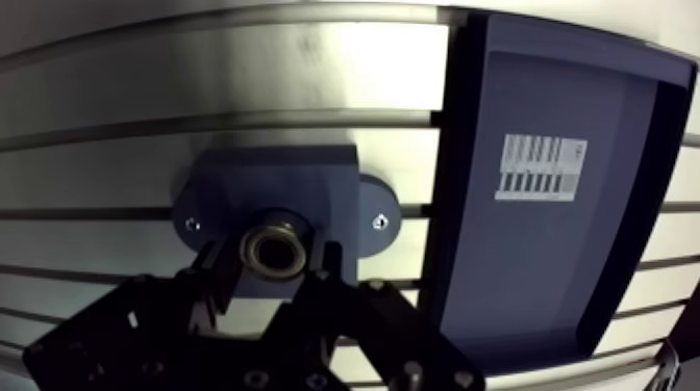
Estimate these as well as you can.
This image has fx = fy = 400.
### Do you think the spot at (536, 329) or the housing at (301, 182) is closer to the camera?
The nearer one is the housing at (301, 182).

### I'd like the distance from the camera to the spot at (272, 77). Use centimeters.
That's 17.2 cm.

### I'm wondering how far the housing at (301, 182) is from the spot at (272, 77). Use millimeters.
50 mm or so.

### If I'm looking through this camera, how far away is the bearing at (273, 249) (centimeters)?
That's 17.8 cm.

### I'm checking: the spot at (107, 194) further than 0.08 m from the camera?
yep

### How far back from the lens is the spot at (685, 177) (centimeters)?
About 19.8 cm from the camera.

